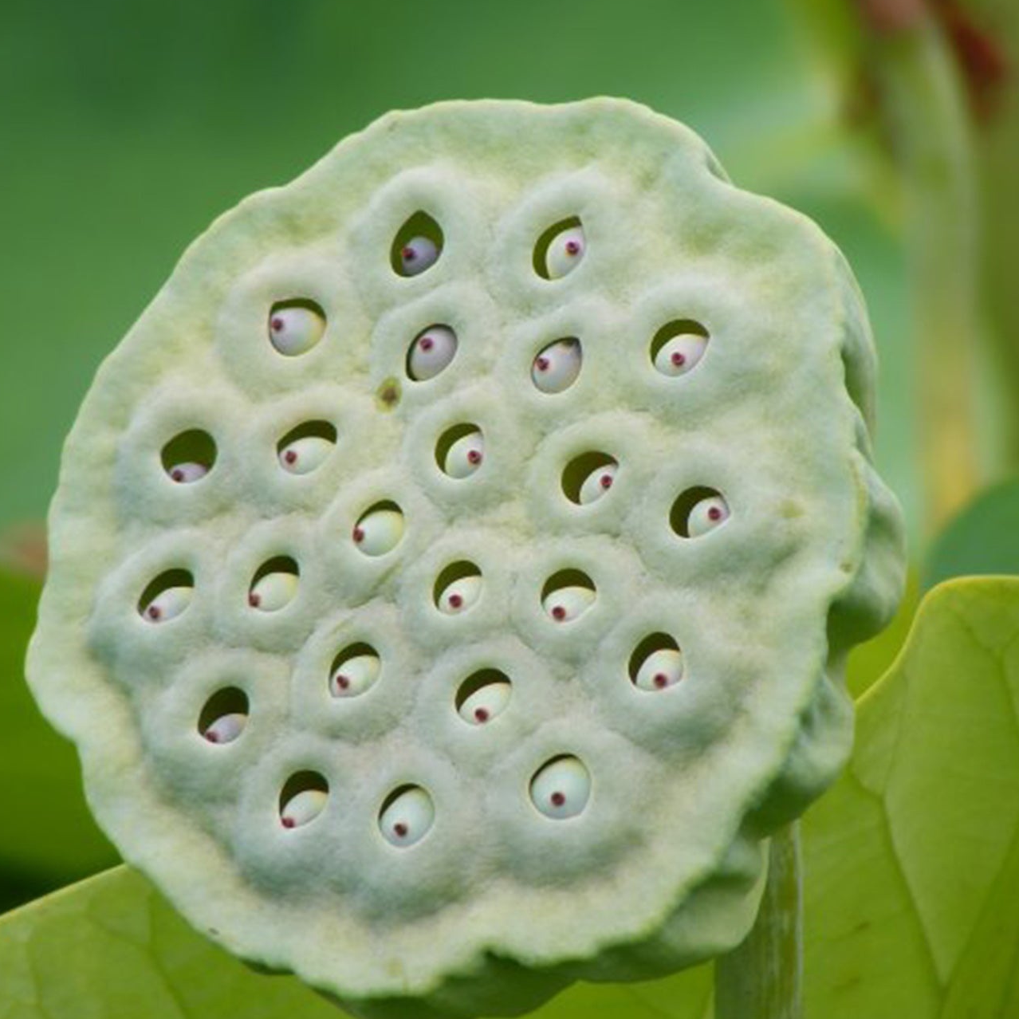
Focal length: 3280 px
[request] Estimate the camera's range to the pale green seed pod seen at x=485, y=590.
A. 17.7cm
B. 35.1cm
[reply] B. 35.1cm
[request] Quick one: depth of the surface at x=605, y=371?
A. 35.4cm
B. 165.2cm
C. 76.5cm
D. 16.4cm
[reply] A. 35.4cm
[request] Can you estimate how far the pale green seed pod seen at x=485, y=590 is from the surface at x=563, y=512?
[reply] 1.2cm
